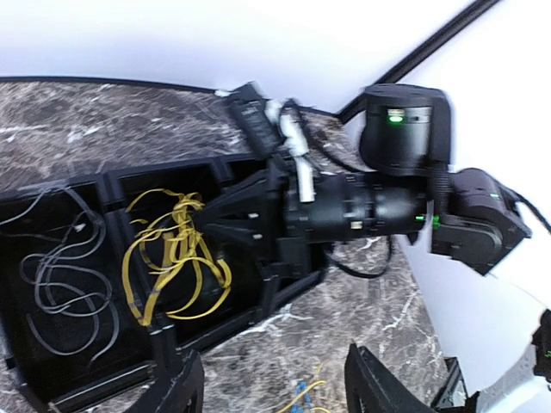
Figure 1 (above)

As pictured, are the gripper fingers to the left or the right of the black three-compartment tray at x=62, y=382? Right.
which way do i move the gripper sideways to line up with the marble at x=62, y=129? Left.
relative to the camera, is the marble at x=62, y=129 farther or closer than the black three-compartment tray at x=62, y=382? Farther.
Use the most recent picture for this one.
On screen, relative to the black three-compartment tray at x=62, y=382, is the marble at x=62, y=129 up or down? Up.
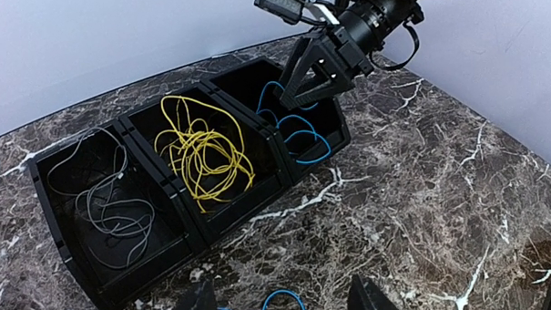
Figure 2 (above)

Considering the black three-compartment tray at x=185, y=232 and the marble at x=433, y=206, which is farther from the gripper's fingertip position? The marble.
